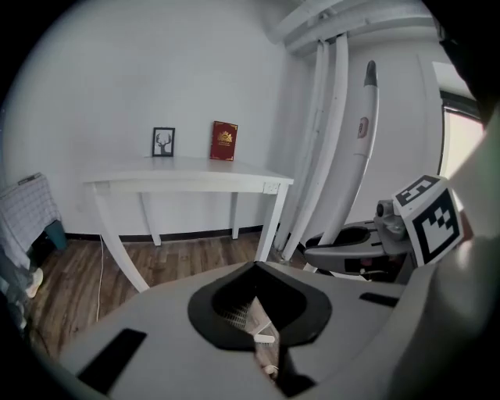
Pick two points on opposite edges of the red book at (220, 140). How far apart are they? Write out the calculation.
Real size ≈ 16.6 cm
Opposite edges: (211, 140), (235, 142)
Apparent size = sqrt((235 - 211)^2 + (142 - 140)^2) = 24 px
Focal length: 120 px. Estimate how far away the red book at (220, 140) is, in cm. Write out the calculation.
Distance = focal length * real size / apparent size = 120 * 16.6 / 24 = 83.0 cm
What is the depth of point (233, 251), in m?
0.981
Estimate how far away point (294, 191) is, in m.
0.876
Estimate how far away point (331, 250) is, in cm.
12.2
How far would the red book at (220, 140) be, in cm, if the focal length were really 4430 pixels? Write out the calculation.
Distance = focal length * real size / apparent size = 4430 * 16.6 / 24 = 3064.1 cm
